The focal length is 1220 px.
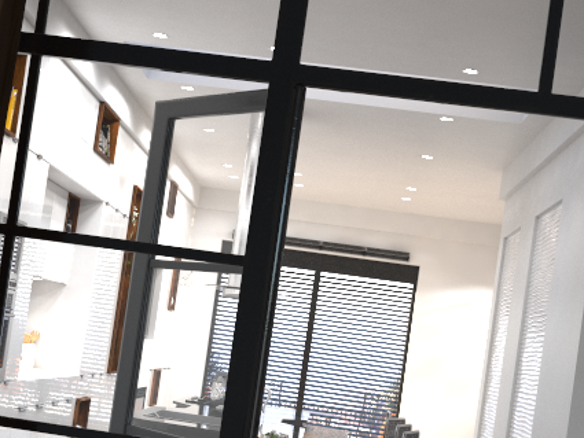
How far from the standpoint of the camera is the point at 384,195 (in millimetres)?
14450

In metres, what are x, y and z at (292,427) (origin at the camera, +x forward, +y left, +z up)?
(8.09, 0.00, -1.40)

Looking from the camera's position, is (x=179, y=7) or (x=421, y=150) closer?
(x=179, y=7)

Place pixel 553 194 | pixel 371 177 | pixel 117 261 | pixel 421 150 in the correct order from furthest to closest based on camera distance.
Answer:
pixel 371 177, pixel 421 150, pixel 553 194, pixel 117 261

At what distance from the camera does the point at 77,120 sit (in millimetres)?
3283

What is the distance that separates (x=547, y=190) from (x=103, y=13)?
21.3 ft

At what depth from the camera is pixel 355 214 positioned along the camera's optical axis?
51.8 feet

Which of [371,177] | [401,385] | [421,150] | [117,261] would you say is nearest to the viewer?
[117,261]

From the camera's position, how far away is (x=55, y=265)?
324 cm

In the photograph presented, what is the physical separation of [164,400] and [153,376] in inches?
2.7

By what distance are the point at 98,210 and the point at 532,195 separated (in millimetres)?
7219

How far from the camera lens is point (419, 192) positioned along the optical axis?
13.8 meters

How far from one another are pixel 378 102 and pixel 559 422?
310 centimetres

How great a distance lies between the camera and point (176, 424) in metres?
3.18

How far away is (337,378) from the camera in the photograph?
16.0m

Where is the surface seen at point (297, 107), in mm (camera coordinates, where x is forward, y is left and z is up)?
(3249, -12, 292)

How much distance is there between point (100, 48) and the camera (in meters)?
3.29

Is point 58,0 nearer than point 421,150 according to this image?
Yes

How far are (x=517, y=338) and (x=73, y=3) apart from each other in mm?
6975

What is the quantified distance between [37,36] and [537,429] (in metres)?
5.76

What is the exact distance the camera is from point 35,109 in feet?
10.8

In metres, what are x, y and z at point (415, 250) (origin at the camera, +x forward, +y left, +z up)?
(15.78, -1.58, -0.41)

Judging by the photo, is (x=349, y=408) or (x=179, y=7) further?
(x=349, y=408)
